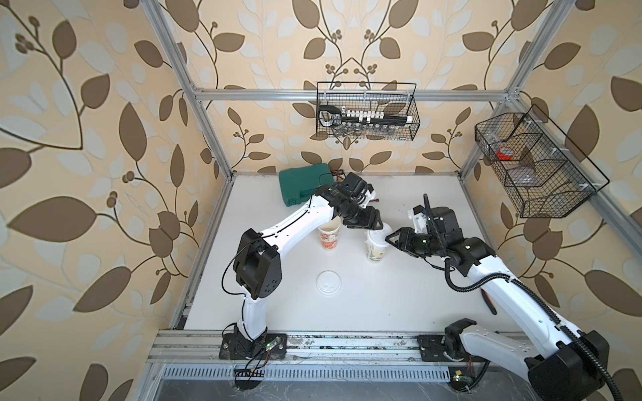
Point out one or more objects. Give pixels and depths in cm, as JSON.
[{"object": "clear plastic lid", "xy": [328, 282], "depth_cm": 87.7}, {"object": "black handled scissors", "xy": [329, 115], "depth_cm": 86.2}, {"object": "red object in basket", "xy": [506, 154], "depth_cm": 82.7}]
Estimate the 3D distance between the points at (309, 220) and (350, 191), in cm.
16.5
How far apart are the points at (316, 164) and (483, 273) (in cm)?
87.2
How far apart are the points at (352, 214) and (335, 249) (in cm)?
31.4
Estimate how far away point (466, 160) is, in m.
1.200
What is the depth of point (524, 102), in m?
0.889
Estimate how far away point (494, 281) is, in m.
0.486
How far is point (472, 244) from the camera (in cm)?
55.6
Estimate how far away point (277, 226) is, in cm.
53.3
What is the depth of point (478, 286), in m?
0.488
